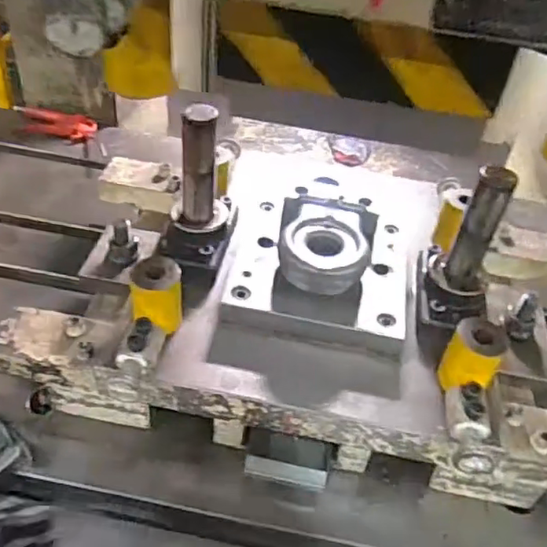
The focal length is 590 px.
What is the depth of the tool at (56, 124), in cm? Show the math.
Edge pixels: (14, 109), (97, 123)
True size across the line of sight ≈ 15.3 cm
Apparent size = √((97 - 14)² + (123 - 109)²) = 84 px
Depth = focal length · true size / apparent size = 590 · 15.3 / 84 = 107.5 cm
